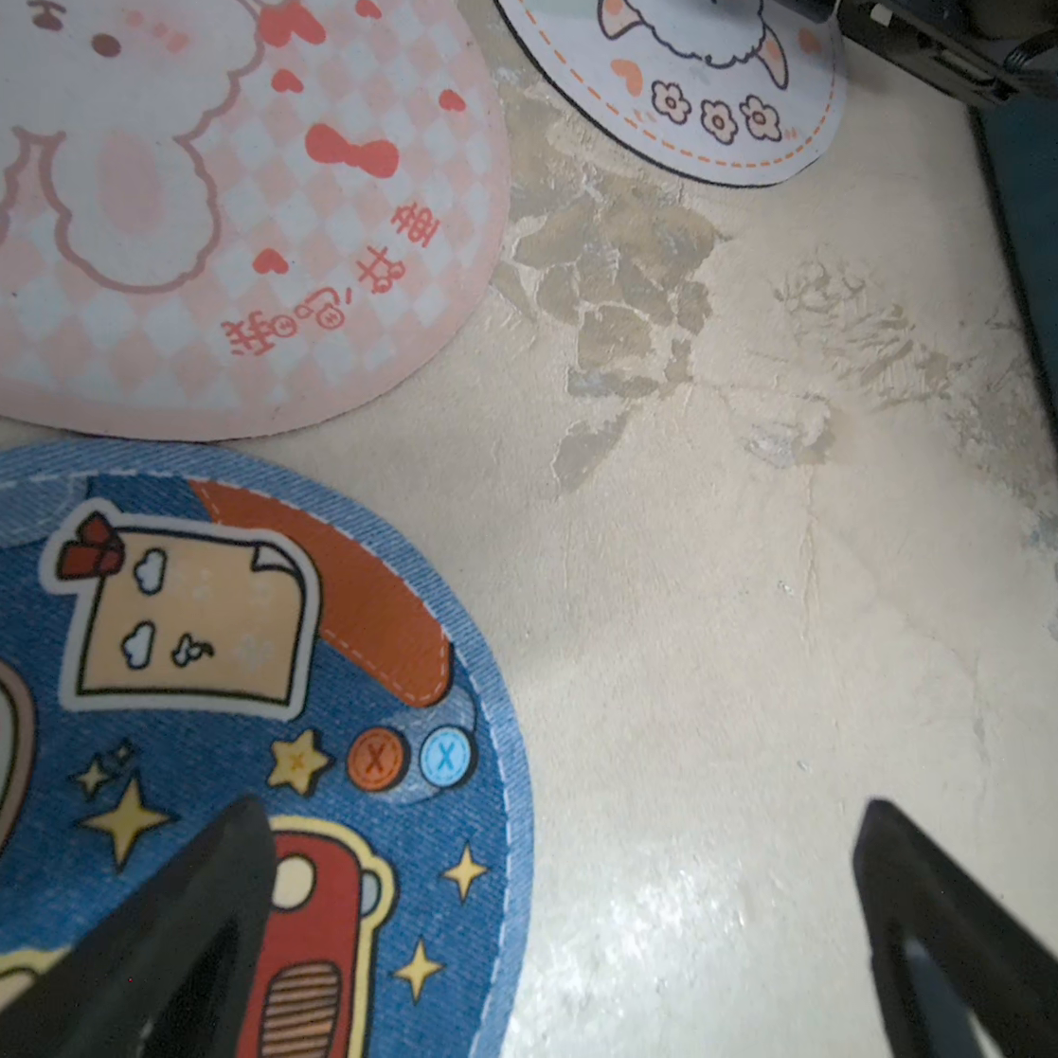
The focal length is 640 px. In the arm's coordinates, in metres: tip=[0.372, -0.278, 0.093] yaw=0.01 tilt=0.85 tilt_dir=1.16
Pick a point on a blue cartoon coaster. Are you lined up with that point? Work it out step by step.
Blue cartoon coaster: pixel (57, 645)
Going straight down, the gripper lands at: (461, 773)
Offset right in the picture ≈ -0.085 m
Offset up in the picture ≈ 0.028 m
Picture right, in the arm's axes = (cos(yaw), sin(yaw)) = (cos(0.01), sin(0.01)) = (1.000, 0.010)
Picture up, in the arm's axes = (-sin(yaw), cos(yaw)) = (-0.010, 1.000)
Move = offset right × picture right + offset up × picture up = -0.085 × (1.000, 0.010) + 0.028 × (-0.010, 1.000) = (-0.085, 0.027) m
New position = tip + move = (0.372, -0.278) + (-0.085, 0.027) = (0.287, -0.251) m
Distance to move = √((-0.085)² + 0.027²) = 0.089 m
Lined up (within 0.02 m)? 0.089 ≥ 0.02, so no
